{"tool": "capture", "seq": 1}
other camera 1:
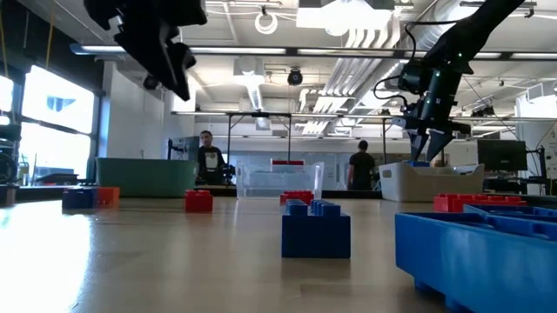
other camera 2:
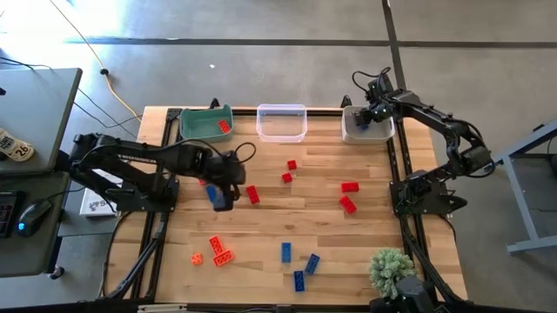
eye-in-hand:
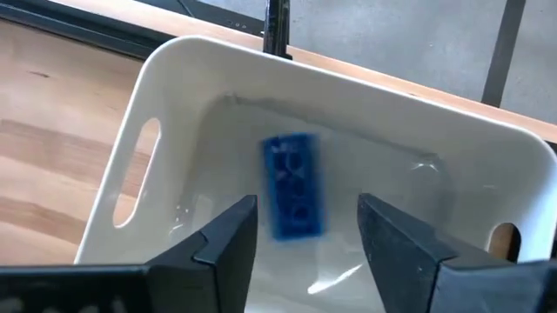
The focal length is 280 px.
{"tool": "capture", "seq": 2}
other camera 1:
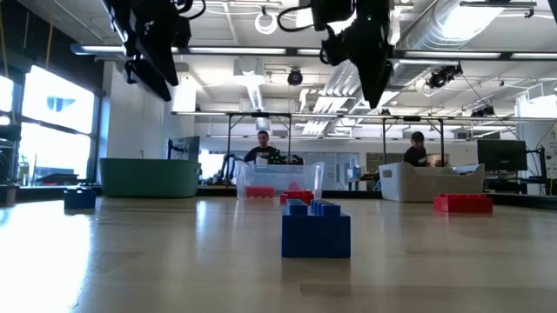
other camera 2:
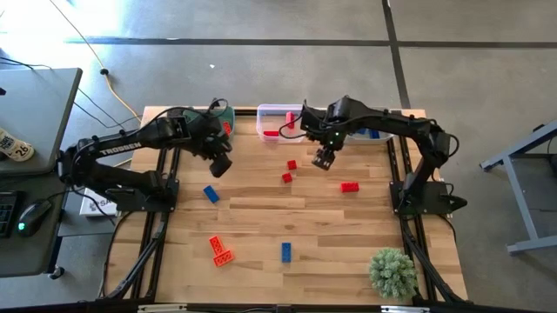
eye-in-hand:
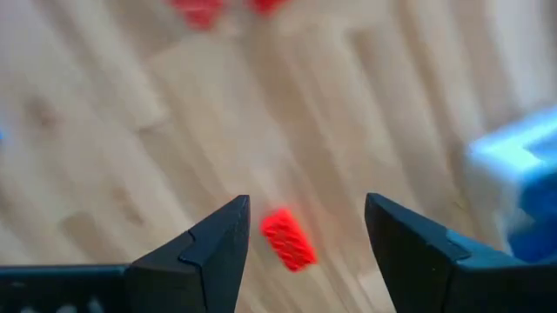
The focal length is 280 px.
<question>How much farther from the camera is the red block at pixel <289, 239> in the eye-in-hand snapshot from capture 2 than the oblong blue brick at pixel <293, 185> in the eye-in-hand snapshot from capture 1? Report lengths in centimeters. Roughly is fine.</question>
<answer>10 centimeters</answer>
